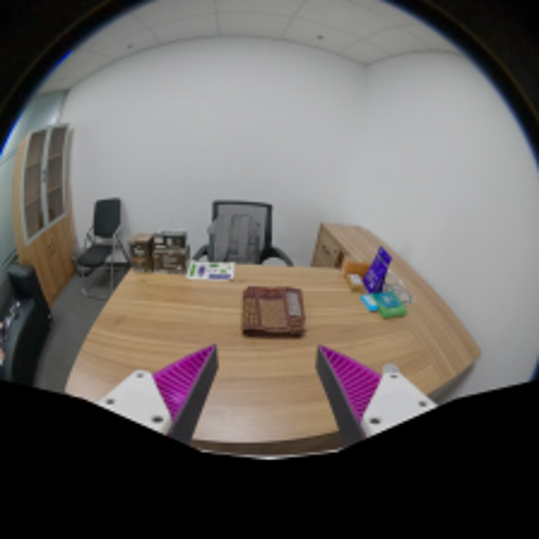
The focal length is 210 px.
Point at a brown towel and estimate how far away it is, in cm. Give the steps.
Pixel: (265, 311)
Edge pixels: (244, 311), (304, 311)
Span in the image = 304 - 244 = 60 px
Real span ~ 18.7 cm
Depth = focal length * real span / span in the image = 210 * 18.7 / 60 = 65.5 cm
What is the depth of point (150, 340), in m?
0.50
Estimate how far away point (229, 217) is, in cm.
129.1
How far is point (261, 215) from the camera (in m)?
1.42
